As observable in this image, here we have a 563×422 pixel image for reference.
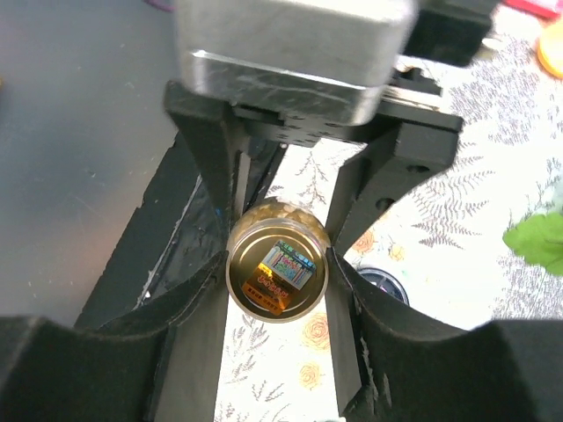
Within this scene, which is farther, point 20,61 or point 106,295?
point 20,61

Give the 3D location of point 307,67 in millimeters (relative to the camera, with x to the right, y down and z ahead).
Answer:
(5, -26, 62)

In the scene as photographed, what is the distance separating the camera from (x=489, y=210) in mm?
367

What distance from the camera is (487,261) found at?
35.3 cm

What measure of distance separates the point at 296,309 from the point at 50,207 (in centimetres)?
39.2

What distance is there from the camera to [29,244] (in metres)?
0.395

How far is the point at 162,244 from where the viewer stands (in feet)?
1.253

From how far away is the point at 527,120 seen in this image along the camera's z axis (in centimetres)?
39.0

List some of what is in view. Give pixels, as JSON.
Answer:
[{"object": "dark blue round tin", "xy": [383, 285]}]

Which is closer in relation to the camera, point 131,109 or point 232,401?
point 232,401

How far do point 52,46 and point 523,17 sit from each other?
61.5 centimetres

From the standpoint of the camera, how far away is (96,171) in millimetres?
412

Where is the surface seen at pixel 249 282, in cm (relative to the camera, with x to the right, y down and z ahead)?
(-1.2, 2.6, 13.3)

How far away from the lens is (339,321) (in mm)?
108

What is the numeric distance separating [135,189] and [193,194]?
71mm

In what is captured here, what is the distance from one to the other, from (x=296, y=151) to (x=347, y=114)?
1.096 feet

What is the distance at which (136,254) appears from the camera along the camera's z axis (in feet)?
1.251

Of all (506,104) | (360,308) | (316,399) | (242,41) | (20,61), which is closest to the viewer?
(242,41)
